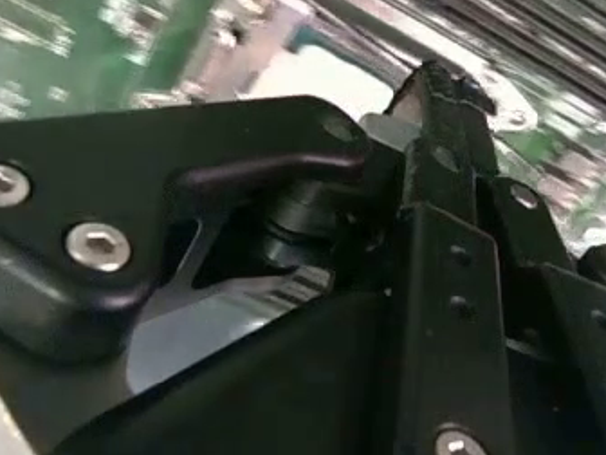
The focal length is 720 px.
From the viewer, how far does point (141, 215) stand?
79 millimetres

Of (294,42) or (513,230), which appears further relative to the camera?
(294,42)

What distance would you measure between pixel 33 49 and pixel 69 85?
14mm

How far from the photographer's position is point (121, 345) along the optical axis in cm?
7.6

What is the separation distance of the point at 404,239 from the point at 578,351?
2.5 cm

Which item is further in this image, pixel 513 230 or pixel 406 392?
pixel 513 230

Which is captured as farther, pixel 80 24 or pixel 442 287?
pixel 80 24

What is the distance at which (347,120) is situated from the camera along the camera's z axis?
0.11m

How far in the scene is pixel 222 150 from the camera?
9.3cm

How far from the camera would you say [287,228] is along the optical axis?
10.9cm

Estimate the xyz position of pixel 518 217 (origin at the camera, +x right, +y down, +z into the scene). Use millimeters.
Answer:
(35, -2, 115)

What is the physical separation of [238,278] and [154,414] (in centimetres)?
4.5

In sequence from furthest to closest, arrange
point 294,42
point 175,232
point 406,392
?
1. point 294,42
2. point 175,232
3. point 406,392

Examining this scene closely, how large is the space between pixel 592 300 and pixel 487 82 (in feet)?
0.37

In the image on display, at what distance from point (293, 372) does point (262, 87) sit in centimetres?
13.8

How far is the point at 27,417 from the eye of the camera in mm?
68

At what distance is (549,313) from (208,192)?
0.152ft

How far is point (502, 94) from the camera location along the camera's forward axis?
19.6 cm

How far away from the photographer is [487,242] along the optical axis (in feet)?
0.32

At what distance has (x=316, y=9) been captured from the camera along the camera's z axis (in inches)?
7.31

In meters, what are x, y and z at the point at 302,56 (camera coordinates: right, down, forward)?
(0.000, -0.046, 0.192)

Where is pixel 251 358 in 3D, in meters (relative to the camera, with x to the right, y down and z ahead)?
(-0.005, 0.013, 0.074)

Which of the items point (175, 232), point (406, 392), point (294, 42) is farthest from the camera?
point (294, 42)
